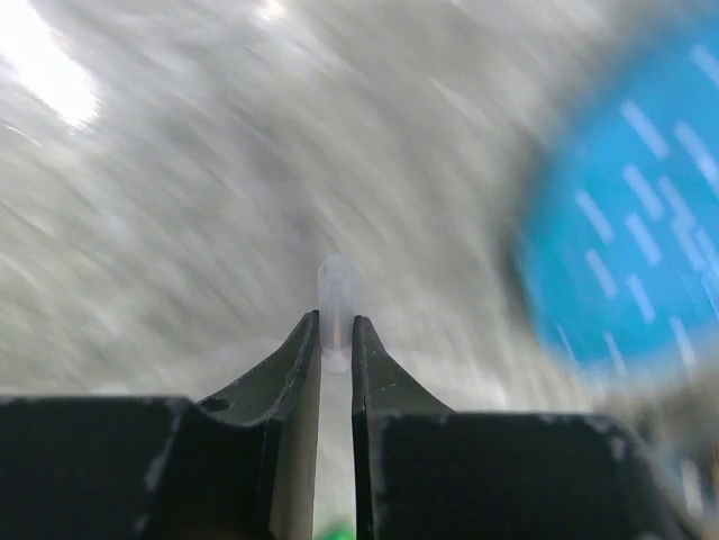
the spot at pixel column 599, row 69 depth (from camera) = 19 centimeters
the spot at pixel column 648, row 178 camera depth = 21 centimeters
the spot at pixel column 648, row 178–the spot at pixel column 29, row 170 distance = 26 centimeters
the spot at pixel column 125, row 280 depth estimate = 17 centimeters
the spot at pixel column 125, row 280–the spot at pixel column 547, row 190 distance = 18 centimeters
